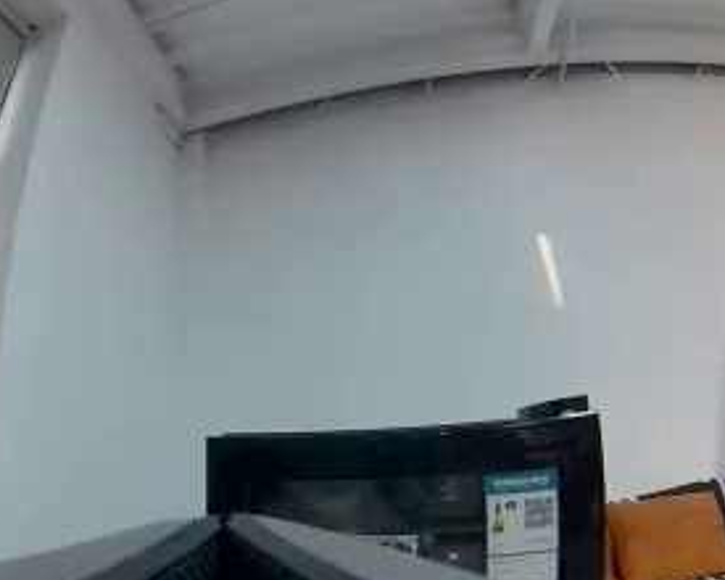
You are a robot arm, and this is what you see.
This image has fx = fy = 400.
Operator: What is the depth separation between the point at x=431, y=481 and the point at x=338, y=48, the farther of the two? Answer in m.
Robot: Measured from the camera, the point at x=338, y=48 sits behind the point at x=431, y=481 by 1.67 m.
Operator: Could you estimate how far the point at x=576, y=349 is from the camera? Answer in m.
Robot: Relative to the camera, the point at x=576, y=349 sits at a depth of 1.72 m.
Operator: Distance of the point at x=338, y=48 relative to the point at x=576, y=349? Answer in m.
Robot: A straight line from the point at x=576, y=349 to the point at x=338, y=48 would be 1.84 m long.
Operator: Can you tell if the point at x=272, y=109 is more than 1 m away from the camera? (yes/no)
Robot: Yes.
Operator: How far does the point at x=77, y=523 lie from the point of view of this shot? Answer in m.
Robot: The depth of the point at x=77, y=523 is 0.88 m.
